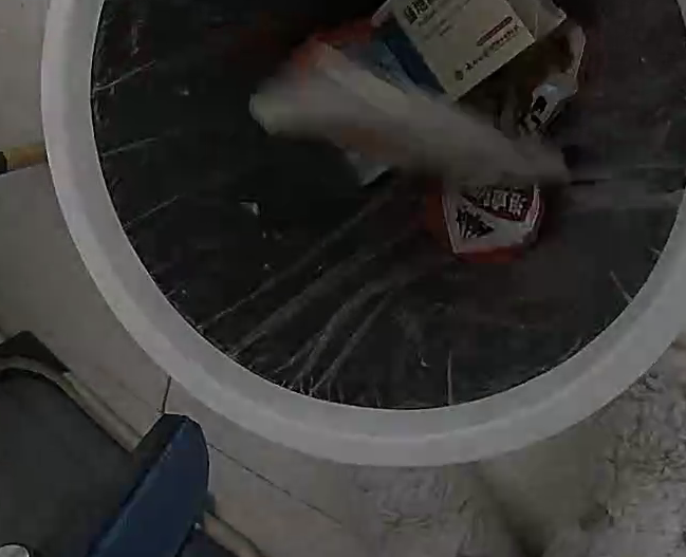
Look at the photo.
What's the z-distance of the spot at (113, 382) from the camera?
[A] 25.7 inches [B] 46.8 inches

[A]

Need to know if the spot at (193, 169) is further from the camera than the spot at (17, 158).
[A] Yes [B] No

[B]

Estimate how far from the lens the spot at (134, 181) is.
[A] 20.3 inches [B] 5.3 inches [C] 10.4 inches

[C]

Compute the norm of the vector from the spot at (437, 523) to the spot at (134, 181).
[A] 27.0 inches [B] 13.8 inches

[B]

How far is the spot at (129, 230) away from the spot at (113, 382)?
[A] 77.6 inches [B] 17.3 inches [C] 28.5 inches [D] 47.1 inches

[B]

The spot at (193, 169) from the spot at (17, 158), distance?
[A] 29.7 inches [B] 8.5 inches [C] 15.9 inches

[C]

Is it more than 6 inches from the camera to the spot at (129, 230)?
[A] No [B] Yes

[B]

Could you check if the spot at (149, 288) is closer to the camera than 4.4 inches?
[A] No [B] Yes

[A]

